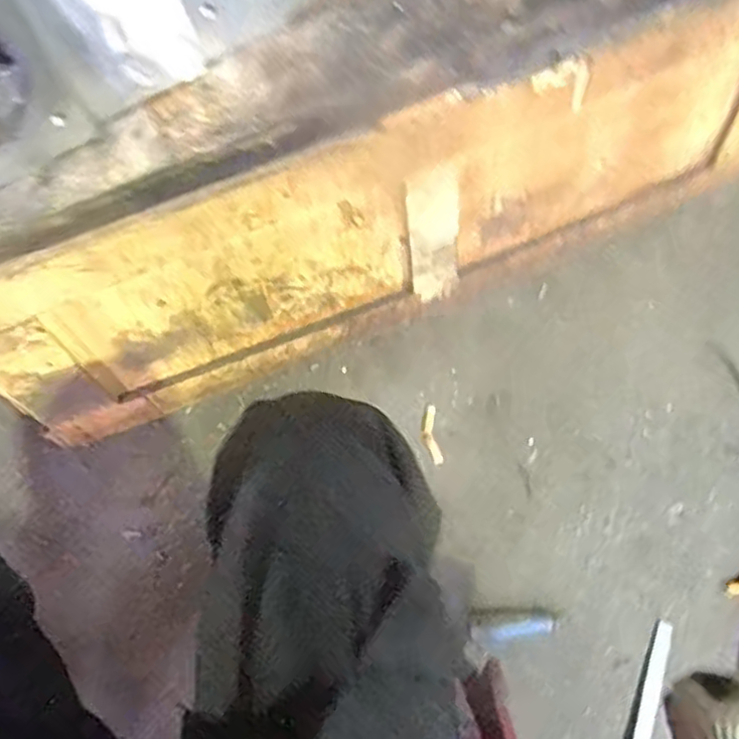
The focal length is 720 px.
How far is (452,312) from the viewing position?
3.512ft

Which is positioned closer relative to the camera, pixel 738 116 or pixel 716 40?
pixel 716 40

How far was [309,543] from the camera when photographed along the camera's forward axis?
450 mm

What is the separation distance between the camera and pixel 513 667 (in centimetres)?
85.2

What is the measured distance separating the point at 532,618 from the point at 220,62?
706mm

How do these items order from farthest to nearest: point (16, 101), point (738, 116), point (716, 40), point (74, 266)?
point (738, 116) → point (716, 40) → point (74, 266) → point (16, 101)

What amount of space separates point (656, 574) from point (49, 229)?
2.605 feet

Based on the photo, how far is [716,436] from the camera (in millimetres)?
970

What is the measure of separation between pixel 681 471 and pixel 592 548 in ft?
0.539

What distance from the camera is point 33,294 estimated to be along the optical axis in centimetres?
73.3

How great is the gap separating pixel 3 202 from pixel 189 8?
213 millimetres

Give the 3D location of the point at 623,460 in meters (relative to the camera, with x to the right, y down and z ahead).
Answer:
(0.345, 0.124, 0.970)

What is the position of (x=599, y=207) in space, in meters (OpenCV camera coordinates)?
(0.338, -0.237, 1.050)

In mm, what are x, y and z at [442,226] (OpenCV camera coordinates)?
(93, -182, 906)

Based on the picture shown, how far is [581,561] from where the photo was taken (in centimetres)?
91.2

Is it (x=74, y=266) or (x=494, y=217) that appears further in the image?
(x=494, y=217)

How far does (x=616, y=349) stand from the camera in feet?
3.407

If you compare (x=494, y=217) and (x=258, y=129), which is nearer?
(x=258, y=129)

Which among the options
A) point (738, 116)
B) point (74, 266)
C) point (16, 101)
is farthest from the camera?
point (738, 116)

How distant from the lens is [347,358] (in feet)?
3.540

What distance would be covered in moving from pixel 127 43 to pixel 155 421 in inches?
23.87

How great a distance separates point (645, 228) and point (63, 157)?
2.814ft

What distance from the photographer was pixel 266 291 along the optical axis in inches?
35.77
